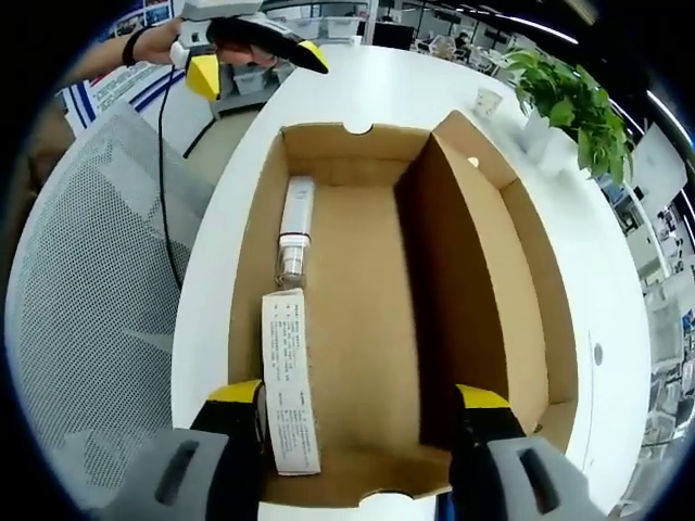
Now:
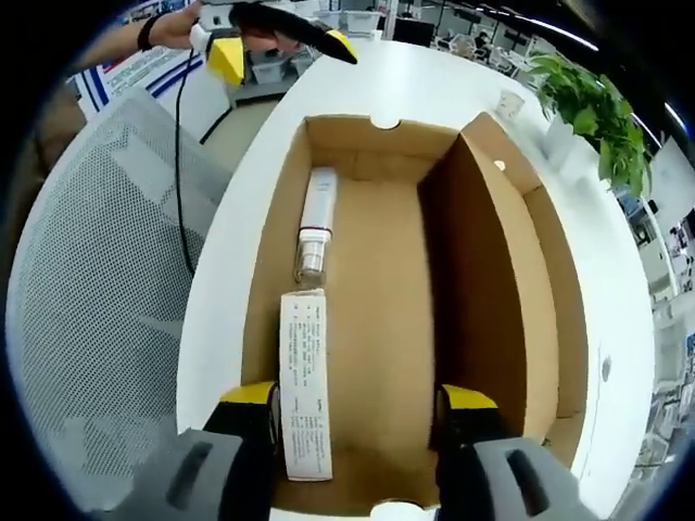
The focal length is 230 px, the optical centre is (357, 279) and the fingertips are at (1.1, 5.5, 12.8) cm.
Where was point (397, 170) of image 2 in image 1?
[373, 174]
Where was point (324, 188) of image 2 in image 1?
[301, 195]
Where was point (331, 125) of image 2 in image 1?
[306, 134]
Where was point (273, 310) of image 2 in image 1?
[255, 312]
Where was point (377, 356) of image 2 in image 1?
[359, 352]
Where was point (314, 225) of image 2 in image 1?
[293, 231]
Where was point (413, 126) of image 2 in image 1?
[384, 129]
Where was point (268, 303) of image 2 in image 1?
[250, 305]
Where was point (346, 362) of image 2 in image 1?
[328, 358]
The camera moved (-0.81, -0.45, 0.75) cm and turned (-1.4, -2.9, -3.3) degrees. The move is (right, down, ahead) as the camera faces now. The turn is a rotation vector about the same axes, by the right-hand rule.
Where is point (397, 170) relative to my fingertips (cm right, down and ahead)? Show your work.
Match in image 1: (373, 174)
Lens distortion: small
Corrected for the turn = (373, 174) rotated by (1.4, 2.9, 3.3) degrees = (391, 168)
Disparity in x = 391 - 397 = -6 px, too small to triangulate
Estimated depth ~ 23.2 cm
Right of the camera ~ 4.5 cm
Down from the camera ~ -12.1 cm
Offset = (right, down, depth) - fingertips = (4.5, -12.1, 23.2) - (1.1, 5.5, 12.8) = (3.4, -17.6, 10.4) cm
Would the fingertips close on that exact spot? no
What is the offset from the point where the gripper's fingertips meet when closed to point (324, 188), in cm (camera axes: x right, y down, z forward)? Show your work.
Match in image 1: (301, 195)
Lens distortion: small
Corrected for the turn = (301, 195) rotated by (1.4, 2.9, 3.3) degrees = (318, 187)
Disparity in x = 318 - 324 = -6 px, too small to triangulate
Estimated depth ~ 20.9 cm
Right of the camera ~ -3.2 cm
Down from the camera ~ -8.9 cm
Offset = (right, down, depth) - fingertips = (-3.2, -8.9, 20.9) - (1.1, 5.5, 12.8) = (-4.3, -14.4, 8.1) cm
Would the fingertips close on that exact spot? no
